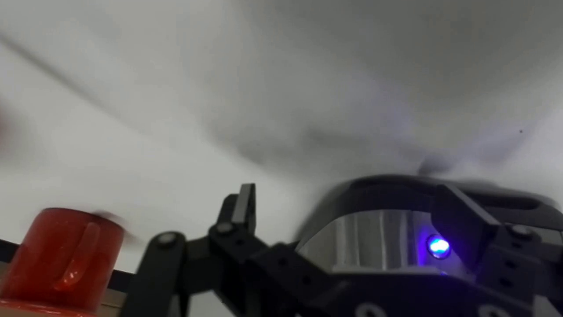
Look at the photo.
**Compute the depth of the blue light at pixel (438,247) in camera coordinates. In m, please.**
Roughly 0.153 metres

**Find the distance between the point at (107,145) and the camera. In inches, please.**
Roughly 7.3 inches

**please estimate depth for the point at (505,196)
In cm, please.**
Roughly 18.2 centimetres

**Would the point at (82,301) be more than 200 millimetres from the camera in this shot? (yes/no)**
Yes

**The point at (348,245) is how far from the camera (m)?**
Roughly 0.158 metres

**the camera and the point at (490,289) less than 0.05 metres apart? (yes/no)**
No

